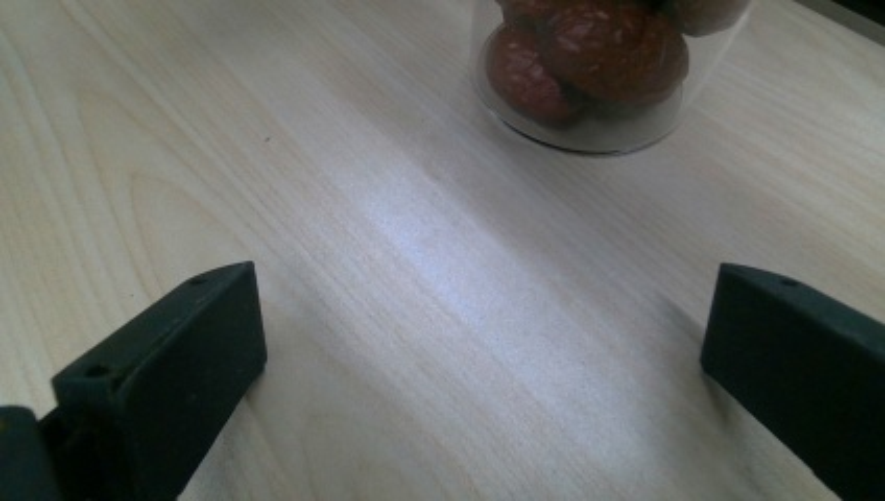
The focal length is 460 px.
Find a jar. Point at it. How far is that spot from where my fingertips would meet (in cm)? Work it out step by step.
Where the fingertips would meet: at (477, 276), depth ≈ 11.2 cm
Jar: at (593, 67), depth ≈ 10.1 cm
Ahead = object depth - fingertip depth = 10.1 - 11.2 = -1.1 cm
Right of the fingertips ≈ 2.5 cm
Down from the fingertips ≈ -4.7 cm
Total distance = √(ahead² + right² + down²) = √((-1.1)² + 2.5² + (-4.7)²) = 5.4 cm
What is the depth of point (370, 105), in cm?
13.0
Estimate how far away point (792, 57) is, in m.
0.14
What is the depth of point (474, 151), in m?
0.12
